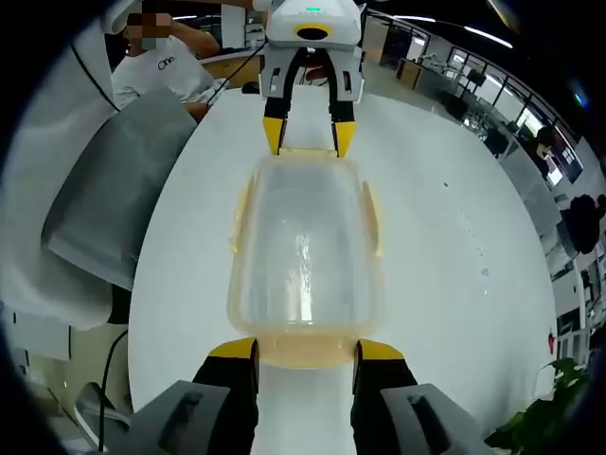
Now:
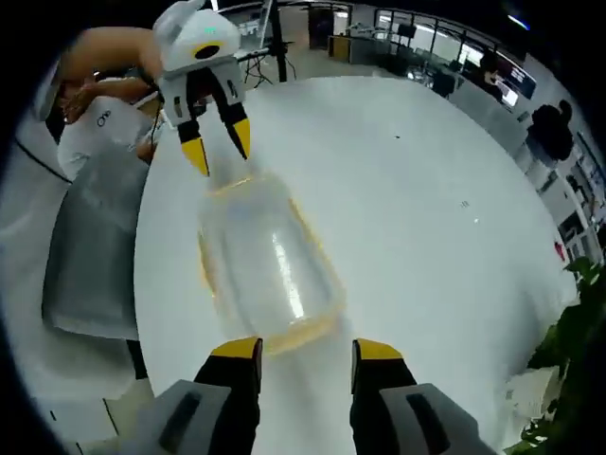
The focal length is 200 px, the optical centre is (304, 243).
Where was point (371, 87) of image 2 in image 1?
[433, 125]
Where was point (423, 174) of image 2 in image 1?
[457, 230]
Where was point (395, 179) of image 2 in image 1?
[431, 226]
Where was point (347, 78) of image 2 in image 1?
[413, 108]
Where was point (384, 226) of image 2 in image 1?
[408, 268]
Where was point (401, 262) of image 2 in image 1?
[412, 307]
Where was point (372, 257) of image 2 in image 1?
[388, 294]
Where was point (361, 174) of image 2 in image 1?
[402, 210]
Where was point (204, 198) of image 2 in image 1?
[244, 177]
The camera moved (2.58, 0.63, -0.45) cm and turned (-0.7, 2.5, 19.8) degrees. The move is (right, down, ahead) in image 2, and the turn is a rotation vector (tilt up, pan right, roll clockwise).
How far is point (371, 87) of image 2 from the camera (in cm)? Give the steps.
In image 1: (433, 125)
Lens distortion: too large to triangulate
Depth ≈ 53.4 cm
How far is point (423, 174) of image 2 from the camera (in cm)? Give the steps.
In image 1: (457, 230)
Lens distortion: too large to triangulate
Depth ≈ 31.6 cm
